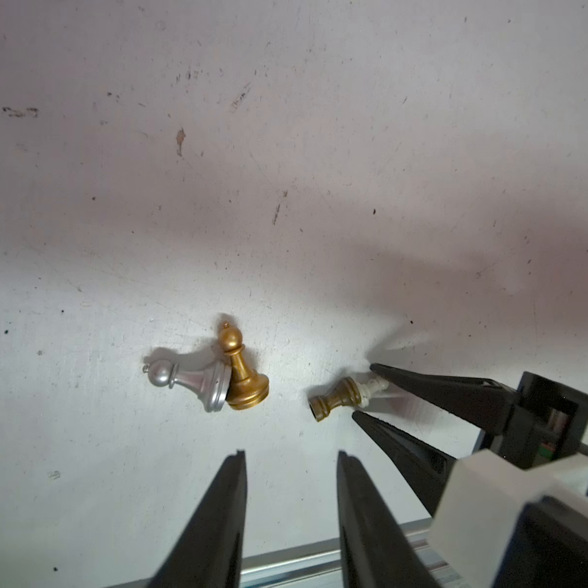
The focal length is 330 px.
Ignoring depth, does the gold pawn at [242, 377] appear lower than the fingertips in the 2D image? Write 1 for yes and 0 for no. 0
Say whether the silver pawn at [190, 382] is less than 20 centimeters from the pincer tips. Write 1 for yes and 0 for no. 1
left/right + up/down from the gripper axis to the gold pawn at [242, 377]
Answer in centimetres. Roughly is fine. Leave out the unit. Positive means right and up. (-2, -3)
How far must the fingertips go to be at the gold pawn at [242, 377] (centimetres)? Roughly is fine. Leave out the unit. 8
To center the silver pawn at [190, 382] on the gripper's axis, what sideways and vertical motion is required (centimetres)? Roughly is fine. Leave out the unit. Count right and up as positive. (-5, -3)
